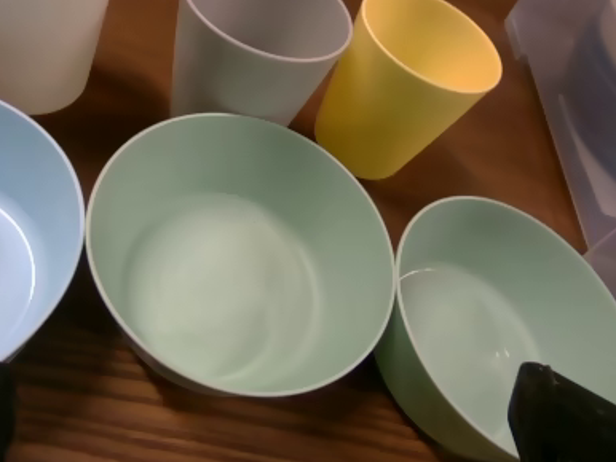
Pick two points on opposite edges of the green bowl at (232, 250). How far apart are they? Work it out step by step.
Real size ~ 11.4 cm
Edges: (230, 391), (252, 118)
Size in the image = sqrt((252 - 230)**2 + (391 - 118)**2) = 274 px
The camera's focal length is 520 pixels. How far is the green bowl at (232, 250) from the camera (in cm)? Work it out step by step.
Distance from the camera = focal length * real size / size in the image = 520 * 11.4 / 274 = 21.6 cm
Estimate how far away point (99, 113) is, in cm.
26.3
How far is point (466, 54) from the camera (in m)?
0.267
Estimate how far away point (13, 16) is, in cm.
19.3
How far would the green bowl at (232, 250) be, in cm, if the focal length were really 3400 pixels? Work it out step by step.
Distance from the camera = focal length * real size / size in the image = 3400 * 11.4 / 274 = 141.5 cm
